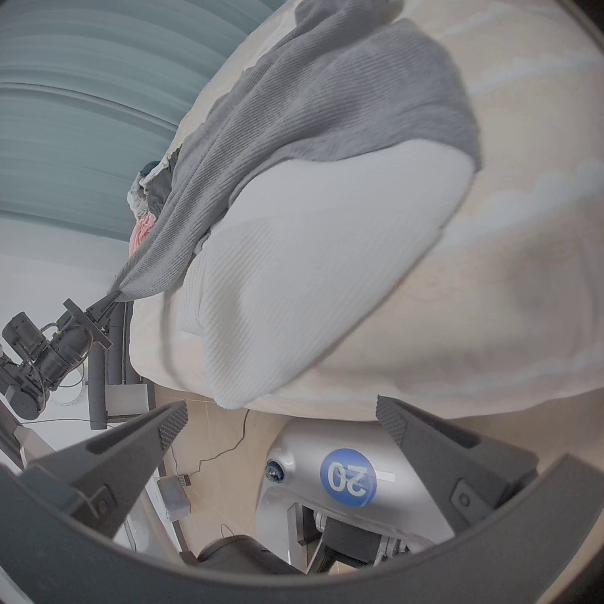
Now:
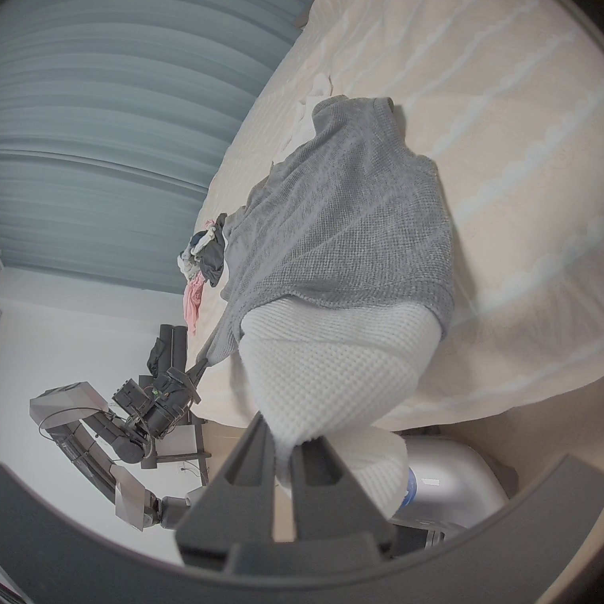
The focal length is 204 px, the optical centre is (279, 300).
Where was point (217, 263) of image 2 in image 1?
[166, 194]
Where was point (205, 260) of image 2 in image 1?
[153, 191]
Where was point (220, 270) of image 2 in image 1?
[168, 202]
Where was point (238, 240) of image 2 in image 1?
[189, 157]
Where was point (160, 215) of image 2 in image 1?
[124, 153]
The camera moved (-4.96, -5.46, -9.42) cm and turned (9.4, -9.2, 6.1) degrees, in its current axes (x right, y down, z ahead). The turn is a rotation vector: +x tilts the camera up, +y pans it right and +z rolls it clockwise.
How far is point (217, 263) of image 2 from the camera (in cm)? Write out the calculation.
Match in image 1: (166, 194)
Lens distortion: too large to triangulate
Estimated depth ≈ 68.1 cm
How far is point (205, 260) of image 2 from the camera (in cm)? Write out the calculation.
Match in image 1: (153, 191)
Lens distortion: too large to triangulate
Estimated depth ≈ 69.4 cm
